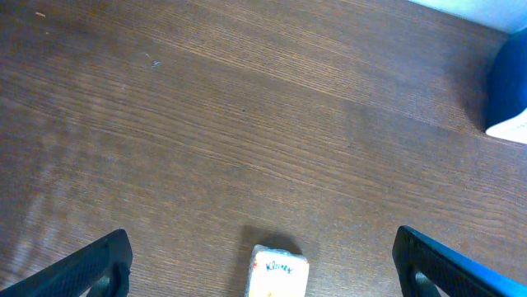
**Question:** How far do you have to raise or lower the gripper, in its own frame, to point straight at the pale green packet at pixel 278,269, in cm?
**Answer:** Down by 13.2 centimetres

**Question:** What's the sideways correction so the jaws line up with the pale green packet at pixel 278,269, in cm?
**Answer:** Right by 1.4 centimetres

